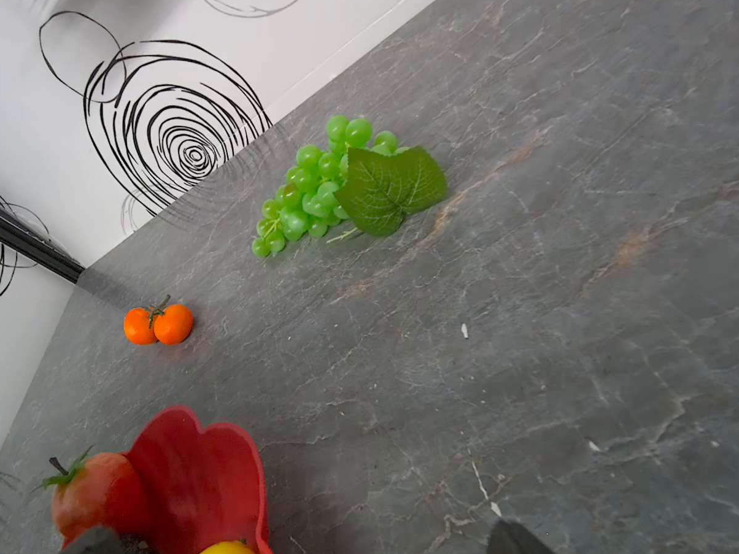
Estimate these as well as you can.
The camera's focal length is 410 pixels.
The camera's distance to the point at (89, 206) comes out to 73.5 cm.
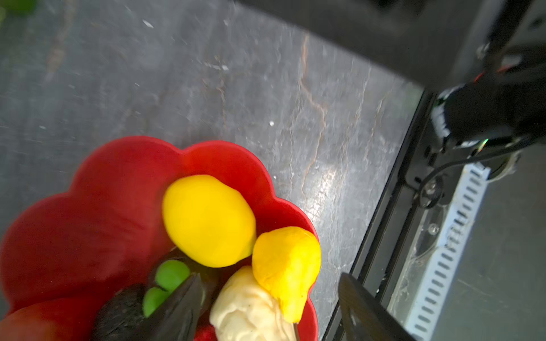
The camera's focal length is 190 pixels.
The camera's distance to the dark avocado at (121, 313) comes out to 15.2 cm.
